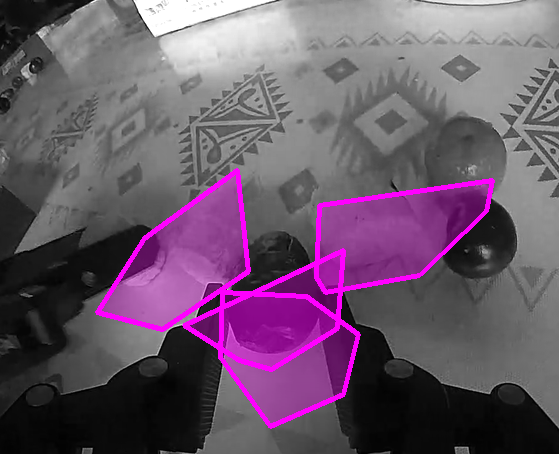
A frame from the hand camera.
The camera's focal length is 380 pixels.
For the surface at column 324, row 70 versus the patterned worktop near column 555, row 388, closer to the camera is the patterned worktop near column 555, row 388.
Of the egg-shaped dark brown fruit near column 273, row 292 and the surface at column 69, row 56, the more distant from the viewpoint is the surface at column 69, row 56.
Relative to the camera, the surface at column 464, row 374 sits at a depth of 10.6 cm.
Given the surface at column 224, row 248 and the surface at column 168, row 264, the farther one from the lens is the surface at column 168, row 264.
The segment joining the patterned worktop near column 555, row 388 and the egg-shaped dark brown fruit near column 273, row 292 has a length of 9.9 cm.
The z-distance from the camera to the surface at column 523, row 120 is 14.6 cm.
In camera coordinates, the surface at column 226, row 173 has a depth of 19.1 cm.
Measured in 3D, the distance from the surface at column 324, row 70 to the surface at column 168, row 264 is 14.1 cm.
